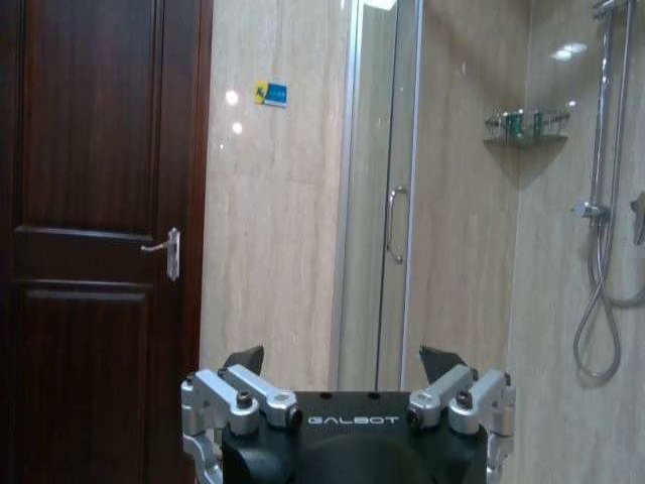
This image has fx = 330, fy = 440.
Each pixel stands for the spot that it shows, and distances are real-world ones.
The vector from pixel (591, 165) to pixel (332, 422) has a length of 1537 mm.
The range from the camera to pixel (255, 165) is 1210 mm.
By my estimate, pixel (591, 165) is 1235 mm from the camera.
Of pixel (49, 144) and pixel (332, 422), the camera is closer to pixel (332, 422).
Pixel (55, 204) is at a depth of 1129 mm.
